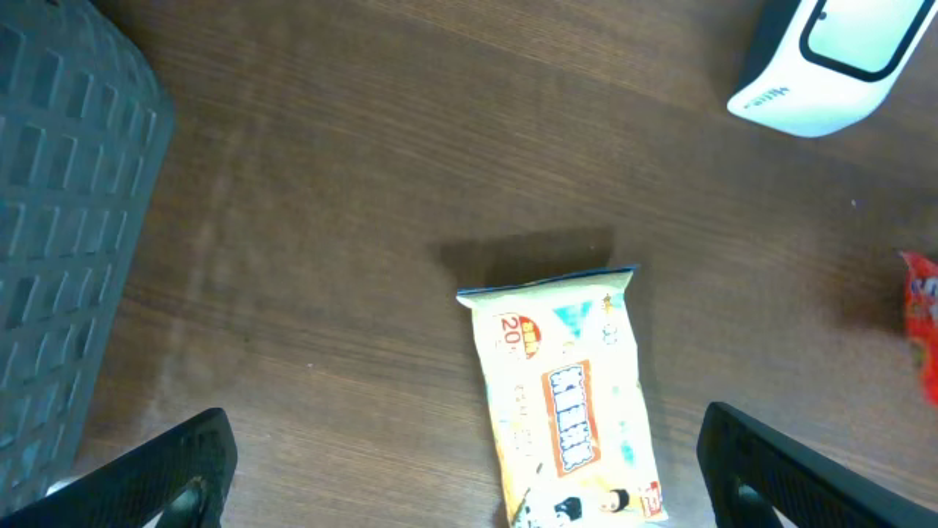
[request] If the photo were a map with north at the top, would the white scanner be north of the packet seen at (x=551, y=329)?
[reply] yes
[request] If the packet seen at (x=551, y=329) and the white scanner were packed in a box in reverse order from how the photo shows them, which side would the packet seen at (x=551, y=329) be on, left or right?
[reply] right
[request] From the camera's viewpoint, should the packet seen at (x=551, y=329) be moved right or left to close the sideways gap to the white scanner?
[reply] right
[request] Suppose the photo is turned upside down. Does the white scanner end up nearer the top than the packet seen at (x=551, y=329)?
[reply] no
